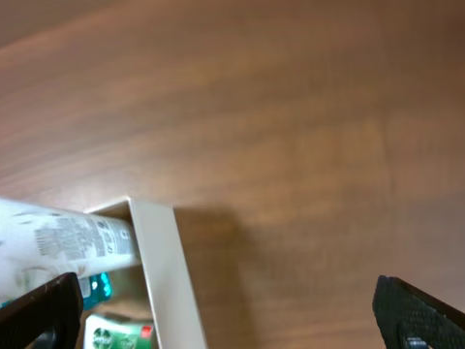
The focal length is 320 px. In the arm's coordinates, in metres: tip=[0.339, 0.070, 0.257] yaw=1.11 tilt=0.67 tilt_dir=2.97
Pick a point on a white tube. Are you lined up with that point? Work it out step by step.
White tube: pixel (39, 242)
Spot straight below the gripper: (289, 254)
Gap right in the image: about -0.171 m
Gap up in the image: about 0.012 m
Image right, in the arm's axes = (cos(yaw), sin(yaw)) = (cos(1.11), sin(1.11)) = (0.445, 0.896)
Image up, in the arm's axes = (-sin(yaw), cos(yaw)) = (-0.896, 0.445)
Move = gap right * image right + gap up * image up = -0.171 * (0.445, 0.896) + 0.012 * (-0.896, 0.445) = (-0.087, -0.148) m
New position = tip + move = (0.339, 0.070) + (-0.087, -0.148) = (0.252, -0.078) m
Length of the move = sqrt((-0.087)^2 + (-0.148)^2) = 0.172 m
Lined up (within 0.02 m)? 0.172 >= 0.02, so no
